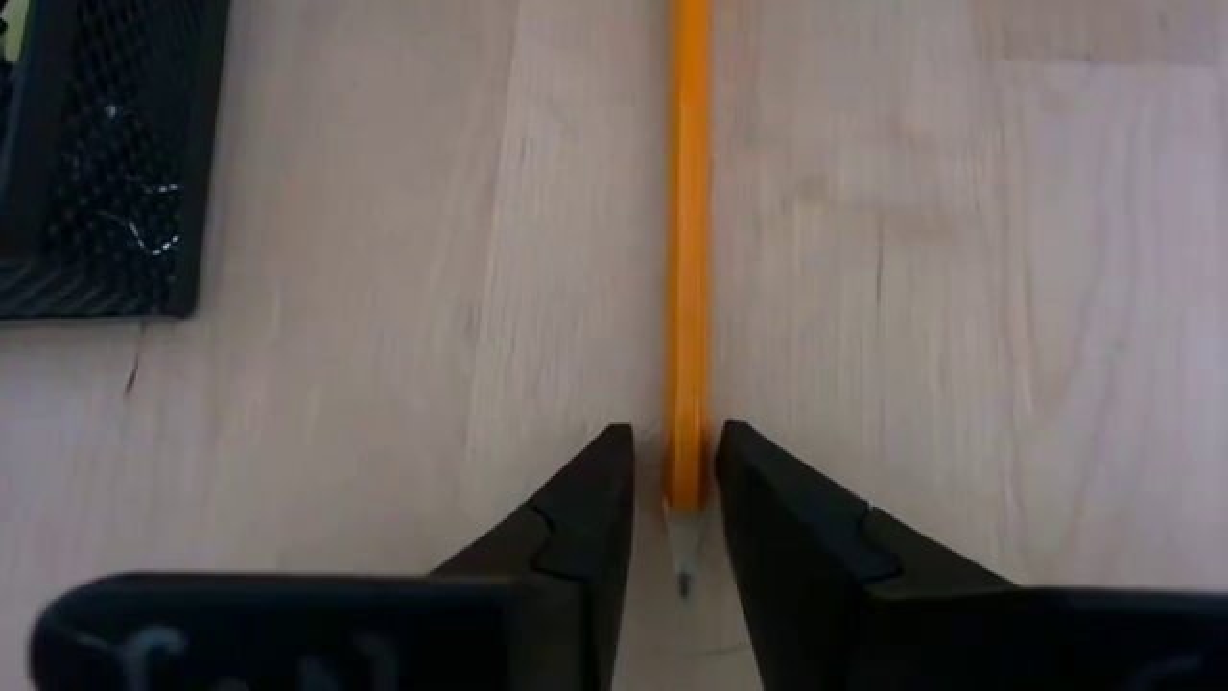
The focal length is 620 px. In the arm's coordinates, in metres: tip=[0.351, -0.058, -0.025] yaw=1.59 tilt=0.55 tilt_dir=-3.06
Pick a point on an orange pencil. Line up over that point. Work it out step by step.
Orange pencil: at (684, 386)
Where the gripper would land: (676, 461)
Error right in the image ≈ 0.000 m
Error up in the image ≈ 0.010 m
Image right, in the arm's axes = (cos(yaw), sin(yaw)) = (cos(1.59), sin(1.59)) = (-0.019, 1.000)
Image up, in the arm's axes = (-sin(yaw), cos(yaw)) = (-1.000, -0.019)
Move = error right × image right + error up × image up = 0.000 × (-0.019, 1.000) + 0.010 × (-1.000, -0.019) = (-0.010, 0.000) m
New position = tip + move = (0.351, -0.058) + (-0.010, 0.000) = (0.341, -0.058) m
Length of the move = √((-0.010)² + 0.000²) = 0.010 m
Already lined up (within 0.02 m)? 0.010 < 0.02, so yes
